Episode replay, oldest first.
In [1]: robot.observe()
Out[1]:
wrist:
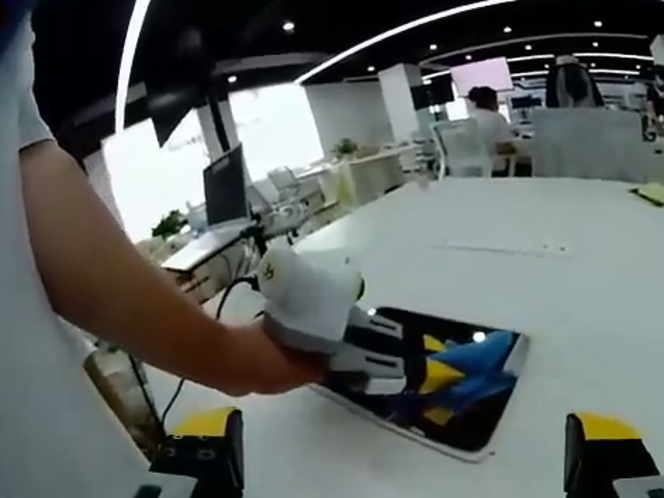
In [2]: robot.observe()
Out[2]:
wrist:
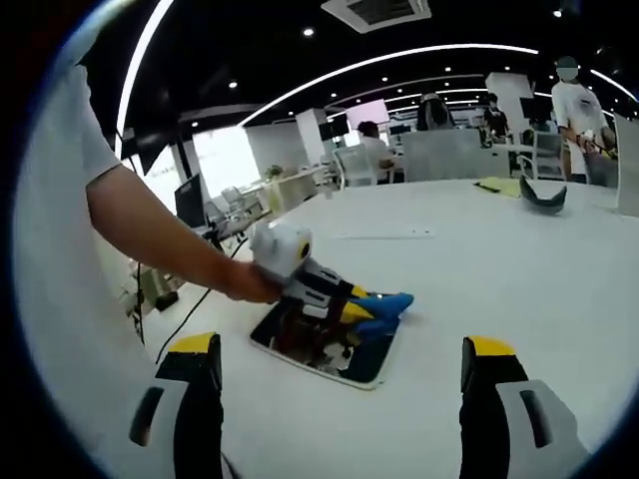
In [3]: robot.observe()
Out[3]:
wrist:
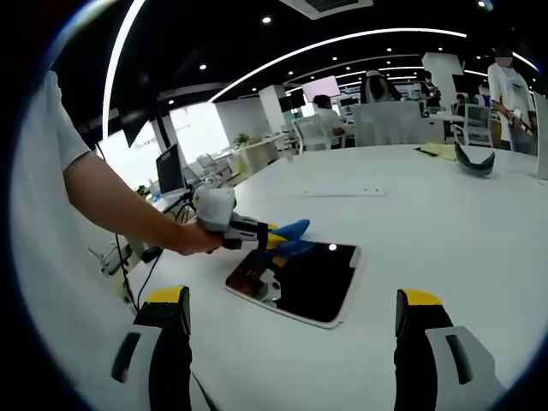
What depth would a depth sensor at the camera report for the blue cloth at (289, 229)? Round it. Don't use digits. thirty-seven centimetres
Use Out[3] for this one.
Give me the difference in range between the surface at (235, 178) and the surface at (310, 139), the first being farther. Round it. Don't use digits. one hundred ninety-three centimetres
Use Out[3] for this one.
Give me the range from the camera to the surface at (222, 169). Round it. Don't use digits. four hundred five centimetres
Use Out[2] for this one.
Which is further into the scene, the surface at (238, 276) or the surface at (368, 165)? the surface at (368, 165)
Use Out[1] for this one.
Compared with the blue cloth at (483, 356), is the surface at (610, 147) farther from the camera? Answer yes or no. yes
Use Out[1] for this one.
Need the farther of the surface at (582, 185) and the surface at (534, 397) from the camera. the surface at (582, 185)
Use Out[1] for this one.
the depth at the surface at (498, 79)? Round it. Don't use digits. two hundred fourteen centimetres
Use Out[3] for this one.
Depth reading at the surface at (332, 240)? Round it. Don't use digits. thirty-six centimetres
